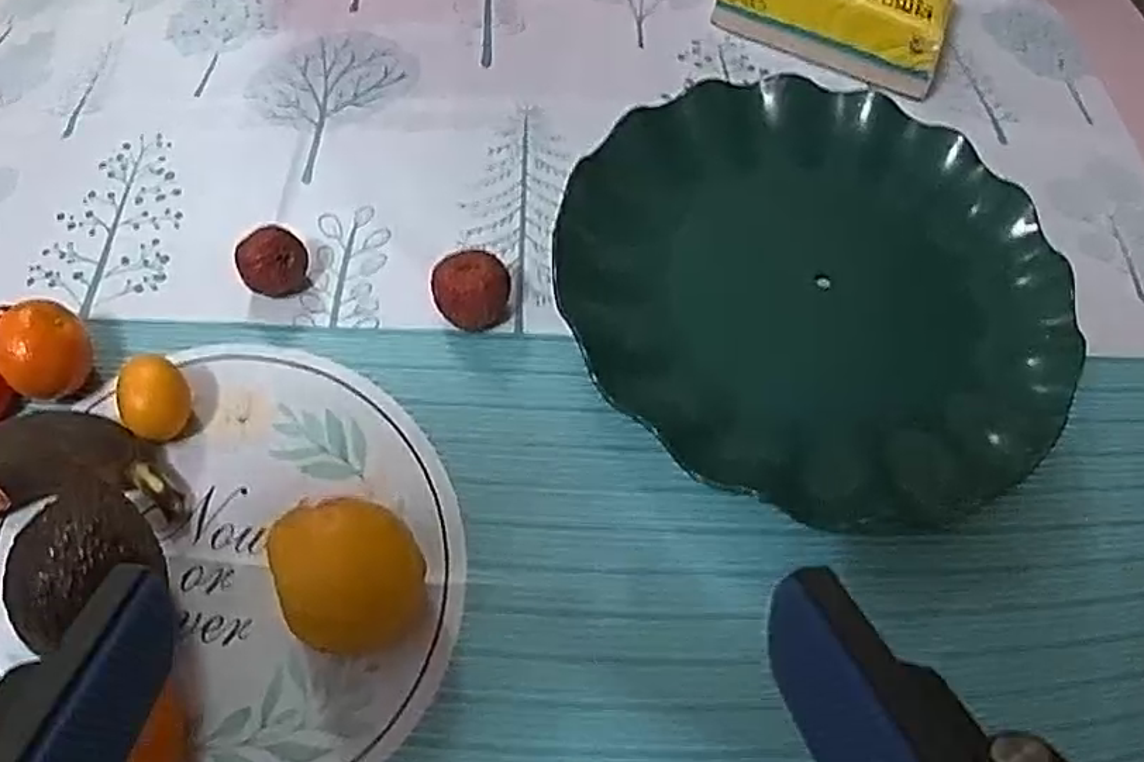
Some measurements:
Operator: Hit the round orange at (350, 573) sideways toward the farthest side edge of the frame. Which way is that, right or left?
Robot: Right.
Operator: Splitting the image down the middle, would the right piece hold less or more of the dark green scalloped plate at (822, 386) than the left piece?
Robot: More.
